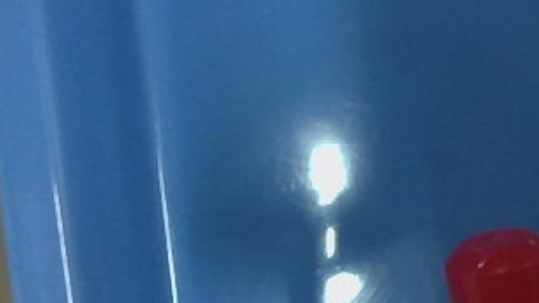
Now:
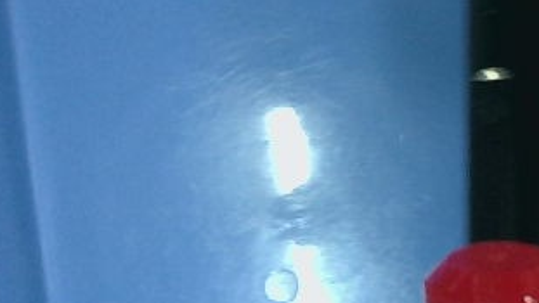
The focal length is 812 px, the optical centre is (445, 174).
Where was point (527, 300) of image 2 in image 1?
moved
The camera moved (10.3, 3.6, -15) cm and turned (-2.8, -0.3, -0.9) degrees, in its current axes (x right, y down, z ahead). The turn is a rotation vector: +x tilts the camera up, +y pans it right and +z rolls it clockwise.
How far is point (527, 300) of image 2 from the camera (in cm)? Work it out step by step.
Match in image 1: it moved, so can't triangulate
Depth ≈ 13.0 cm
